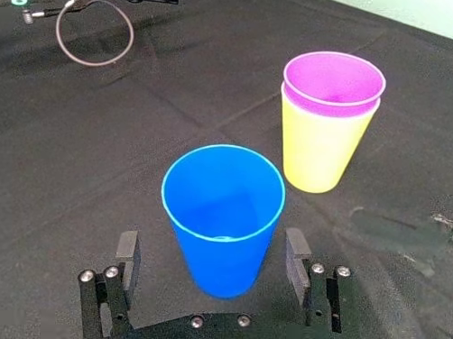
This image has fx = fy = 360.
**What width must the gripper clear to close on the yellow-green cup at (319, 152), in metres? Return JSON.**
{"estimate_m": 0.056}

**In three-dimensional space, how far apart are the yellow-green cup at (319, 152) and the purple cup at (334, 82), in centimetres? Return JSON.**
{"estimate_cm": 5.8}

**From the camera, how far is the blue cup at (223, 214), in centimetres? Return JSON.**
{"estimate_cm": 24.0}

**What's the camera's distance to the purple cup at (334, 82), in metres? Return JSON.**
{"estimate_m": 0.265}

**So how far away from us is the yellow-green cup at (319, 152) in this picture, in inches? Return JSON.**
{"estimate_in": 9.6}

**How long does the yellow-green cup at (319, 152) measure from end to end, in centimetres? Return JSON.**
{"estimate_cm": 10.4}

